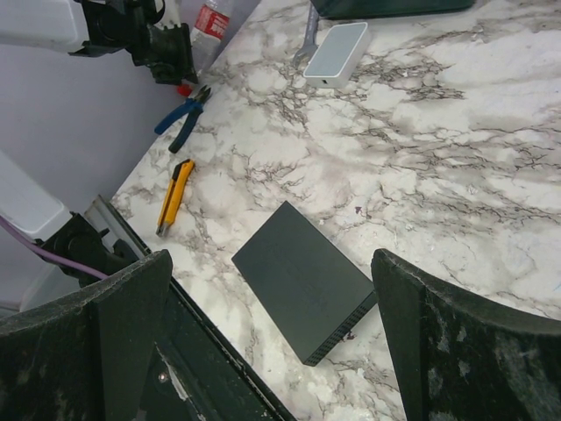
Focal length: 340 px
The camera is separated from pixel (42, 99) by 61.9 centimeters.
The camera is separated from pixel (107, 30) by 48.0 centimeters.
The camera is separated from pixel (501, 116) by 34.5 centimeters.
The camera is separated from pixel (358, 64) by 49.4 centimeters.
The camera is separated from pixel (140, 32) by 52.7 centimeters.
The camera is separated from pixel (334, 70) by 48.3 centimeters.
